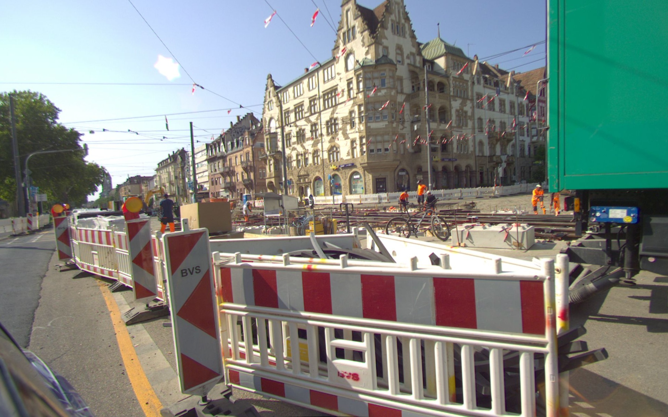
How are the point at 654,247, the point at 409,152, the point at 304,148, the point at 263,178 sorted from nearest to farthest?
the point at 654,247 < the point at 409,152 < the point at 304,148 < the point at 263,178

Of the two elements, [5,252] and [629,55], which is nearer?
[629,55]

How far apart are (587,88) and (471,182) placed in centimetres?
4800

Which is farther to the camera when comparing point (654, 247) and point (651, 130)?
point (654, 247)

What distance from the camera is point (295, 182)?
5500 cm

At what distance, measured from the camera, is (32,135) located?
43.2 m

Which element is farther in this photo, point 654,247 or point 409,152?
point 409,152

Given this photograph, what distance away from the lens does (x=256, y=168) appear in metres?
67.8

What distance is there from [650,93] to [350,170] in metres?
41.3

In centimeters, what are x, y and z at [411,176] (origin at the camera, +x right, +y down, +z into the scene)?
(1026, -374, 4291)

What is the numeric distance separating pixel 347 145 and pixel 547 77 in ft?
136

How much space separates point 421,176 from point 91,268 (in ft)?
135

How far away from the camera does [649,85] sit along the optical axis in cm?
269

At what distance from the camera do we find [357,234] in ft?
36.1

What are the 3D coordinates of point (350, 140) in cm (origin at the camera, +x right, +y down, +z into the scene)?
(277, -812, 4354)

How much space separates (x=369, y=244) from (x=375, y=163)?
1257 inches

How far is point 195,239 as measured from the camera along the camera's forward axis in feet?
40.9

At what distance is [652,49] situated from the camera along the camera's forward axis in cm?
268

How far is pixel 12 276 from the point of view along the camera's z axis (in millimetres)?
6987

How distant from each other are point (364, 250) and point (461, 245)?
219 centimetres

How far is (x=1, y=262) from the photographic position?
29.6 ft

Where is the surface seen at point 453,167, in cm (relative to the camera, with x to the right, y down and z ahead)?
(1608, -503, 4475)

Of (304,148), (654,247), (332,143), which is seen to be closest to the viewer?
(654,247)
